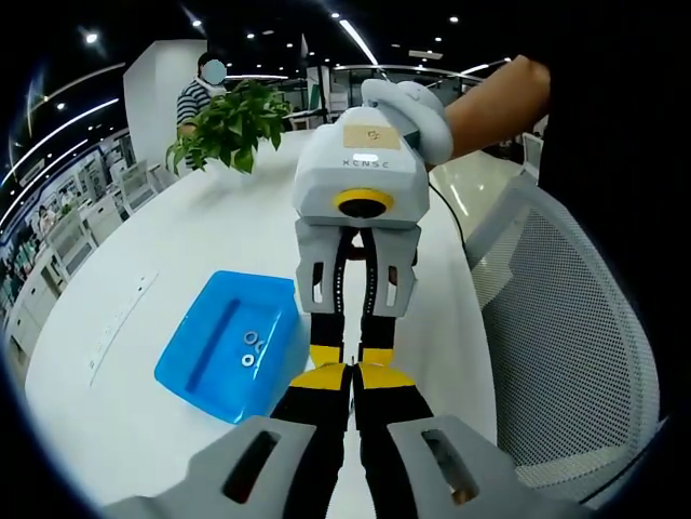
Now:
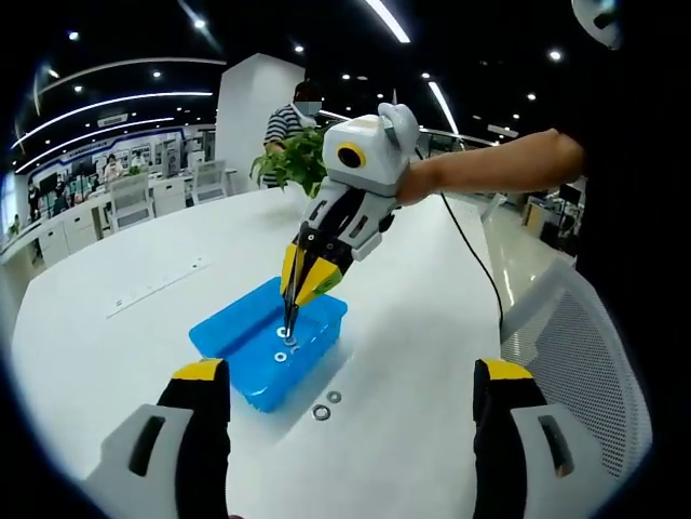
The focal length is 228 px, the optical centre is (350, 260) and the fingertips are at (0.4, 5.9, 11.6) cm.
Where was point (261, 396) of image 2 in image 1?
[241, 419]
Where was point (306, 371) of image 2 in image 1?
[277, 366]
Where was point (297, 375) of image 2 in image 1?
[270, 374]
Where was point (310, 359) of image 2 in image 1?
[278, 351]
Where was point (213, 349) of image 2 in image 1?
[180, 381]
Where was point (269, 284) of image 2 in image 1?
[211, 283]
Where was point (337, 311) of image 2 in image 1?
[287, 290]
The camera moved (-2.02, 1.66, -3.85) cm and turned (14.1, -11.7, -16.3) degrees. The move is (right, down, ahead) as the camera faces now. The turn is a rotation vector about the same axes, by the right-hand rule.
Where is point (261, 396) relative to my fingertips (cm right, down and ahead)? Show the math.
In image 1: (241, 419)
Lens distortion: too large to triangulate
Estimated depth ~ 16.4 cm
Right of the camera ~ -7.8 cm
Down from the camera ~ 11.9 cm
Offset = (right, down, depth) - fingertips = (-7.8, 11.9, 16.4) - (0.4, 5.9, 11.6) = (-8.2, 6.0, 4.8) cm
If I closed now, would that point be between the fingertips? no
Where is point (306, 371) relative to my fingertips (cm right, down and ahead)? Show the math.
In image 1: (277, 366)
Lens distortion: large, but it mostly cancels out here
With the camera's turn undone = (277, 366) rotated by (-14.1, 11.7, 16.3) degrees = (282, 412)
Shift in y = 412 - 371 = 41 px
Pixels from centre = 412 - 260 = 152 px
Depth = (focal length * move down - pixels from centre * move ahead) / shift = (228 * 1.66 - 152 * (-3.85)) / 41 = (378.48 - (-585.2)) / 41 = 963.68 / 41 = 23.5 cm
Right of the camera ~ -5.0 cm
Down from the camera ~ 12.6 cm
Offset = (right, down, depth) - fingertips = (-5.0, 12.6, 23.5) - (0.4, 5.9, 11.6) = (-5.4, 6.7, 11.9) cm
If I closed now, would that point be between the fingertips? no
